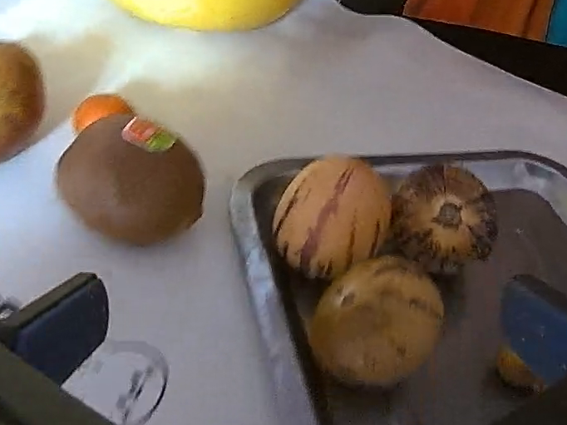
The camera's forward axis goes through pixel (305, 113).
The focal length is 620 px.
Question: Determine the 3D coordinates of the kiwi in the camera frame, defined as x right, y down, z forward, and express them in cm.
Answer: (-6.9, 2.3, 24.0)

